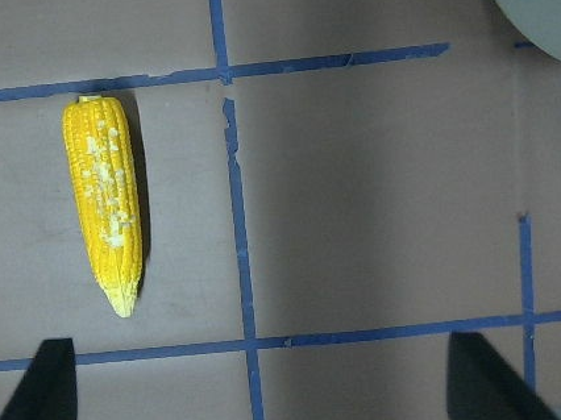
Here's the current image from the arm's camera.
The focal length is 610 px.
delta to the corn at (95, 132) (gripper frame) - 10 cm to the left / 2 cm up / 31 cm forward.
